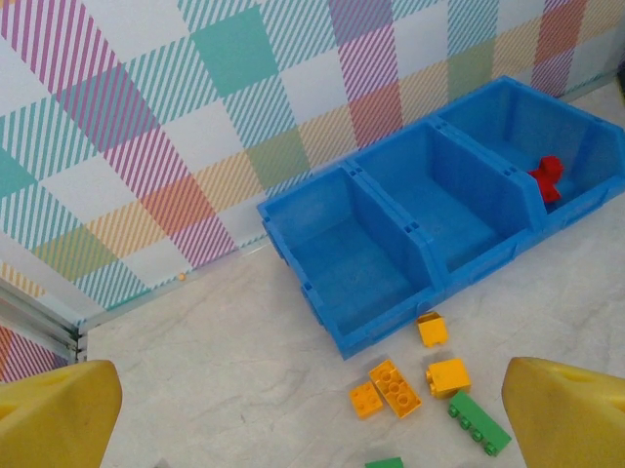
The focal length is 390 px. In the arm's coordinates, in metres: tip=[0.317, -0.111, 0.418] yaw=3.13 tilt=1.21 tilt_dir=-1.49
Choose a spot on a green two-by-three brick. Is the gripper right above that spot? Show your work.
Green two-by-three brick: at (486, 433)
Where the gripper would land: below the picture
Offset right in the picture ≈ 0.099 m
Offset up in the picture ≈ 0.077 m
Picture right, in the arm's axes = (cos(yaw), sin(yaw)) = (cos(3.13), sin(3.13)) = (-1.000, 0.012)
Picture up, in the arm's axes = (-sin(yaw), cos(yaw)) = (-0.012, -1.000)
Move = offset right × picture right + offset up × picture up = 0.099 × (-1.000, 0.012) + 0.077 × (-0.012, -1.000) = (-0.100, -0.076) m
Target = tip + move = (0.317, -0.111) + (-0.100, -0.076) = (0.217, -0.187) m
Distance to move = √((-0.100)² + (-0.076)²) = 0.126 m
Lined up (within 0.02 m)? 0.126 ≥ 0.02, so no
